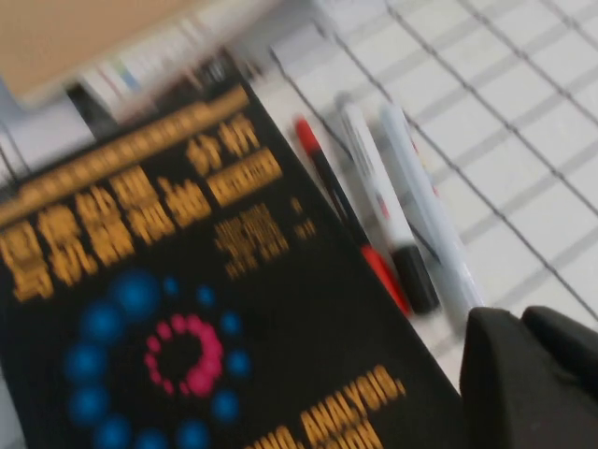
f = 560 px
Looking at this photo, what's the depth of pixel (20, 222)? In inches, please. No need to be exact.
12 inches
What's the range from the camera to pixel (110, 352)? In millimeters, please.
268 millimeters
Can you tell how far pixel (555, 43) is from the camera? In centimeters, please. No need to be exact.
39 centimeters
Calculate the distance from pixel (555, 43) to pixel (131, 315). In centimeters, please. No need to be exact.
33 centimeters
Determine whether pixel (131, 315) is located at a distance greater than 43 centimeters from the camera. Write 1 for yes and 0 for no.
0
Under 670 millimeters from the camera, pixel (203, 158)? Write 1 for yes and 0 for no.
1
